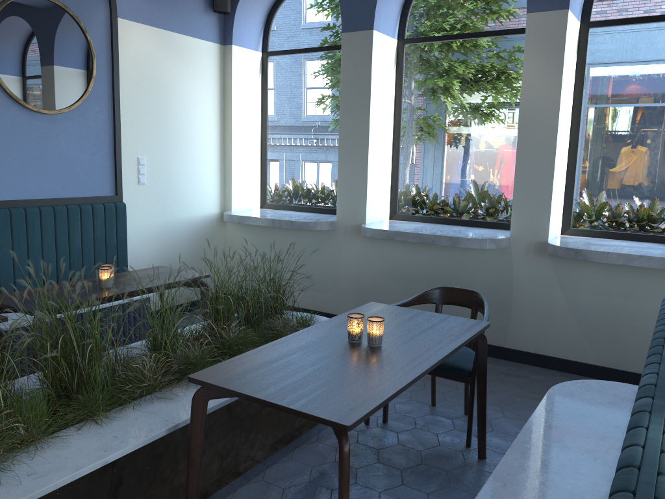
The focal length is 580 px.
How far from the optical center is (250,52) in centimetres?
606

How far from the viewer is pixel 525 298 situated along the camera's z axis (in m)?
4.54

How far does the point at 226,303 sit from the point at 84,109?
2329 mm

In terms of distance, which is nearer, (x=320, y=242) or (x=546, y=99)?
(x=546, y=99)

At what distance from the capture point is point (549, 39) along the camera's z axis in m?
4.23

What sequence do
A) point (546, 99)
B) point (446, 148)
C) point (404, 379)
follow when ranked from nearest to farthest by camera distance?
point (404, 379), point (546, 99), point (446, 148)

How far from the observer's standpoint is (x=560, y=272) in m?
4.38

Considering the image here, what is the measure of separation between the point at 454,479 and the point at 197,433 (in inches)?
55.3

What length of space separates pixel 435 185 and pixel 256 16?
2.61 metres

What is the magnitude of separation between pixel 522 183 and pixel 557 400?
2.12m

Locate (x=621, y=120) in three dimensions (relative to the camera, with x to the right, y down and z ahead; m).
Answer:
(2.25, -1.00, 4.48)

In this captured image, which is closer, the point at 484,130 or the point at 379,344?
the point at 379,344

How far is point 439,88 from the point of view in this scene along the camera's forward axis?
5229 millimetres

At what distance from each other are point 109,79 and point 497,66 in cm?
328

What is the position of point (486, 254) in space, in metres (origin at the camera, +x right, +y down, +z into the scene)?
(1.25, 0.04, 4.67)

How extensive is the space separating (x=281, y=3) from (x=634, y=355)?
469 cm

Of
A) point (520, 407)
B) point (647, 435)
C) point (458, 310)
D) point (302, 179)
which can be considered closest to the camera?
point (647, 435)

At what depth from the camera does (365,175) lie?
5172mm

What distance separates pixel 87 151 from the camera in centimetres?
469

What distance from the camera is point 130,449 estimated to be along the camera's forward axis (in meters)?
2.18

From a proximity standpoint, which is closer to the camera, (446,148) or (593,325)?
(593,325)

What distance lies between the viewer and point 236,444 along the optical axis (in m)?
2.77

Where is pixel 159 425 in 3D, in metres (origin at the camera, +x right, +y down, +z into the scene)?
(-0.71, 0.72, 2.35)
